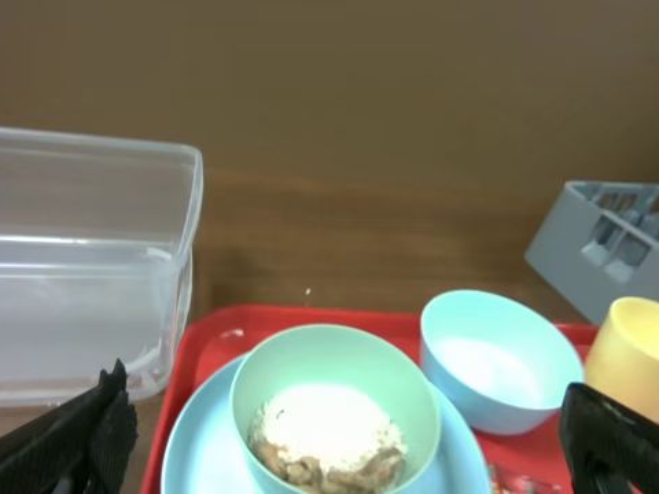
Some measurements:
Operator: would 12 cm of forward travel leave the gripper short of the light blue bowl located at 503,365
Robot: Yep.
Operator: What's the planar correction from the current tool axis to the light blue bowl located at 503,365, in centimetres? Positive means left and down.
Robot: (-13.0, 17.7)
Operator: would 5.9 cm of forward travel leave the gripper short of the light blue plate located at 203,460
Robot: Yep.
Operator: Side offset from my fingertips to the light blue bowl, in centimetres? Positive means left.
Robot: -13.0
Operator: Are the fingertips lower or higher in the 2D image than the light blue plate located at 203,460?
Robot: Higher.
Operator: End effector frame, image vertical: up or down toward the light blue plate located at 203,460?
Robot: down
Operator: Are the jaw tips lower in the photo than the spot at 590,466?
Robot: Nope.
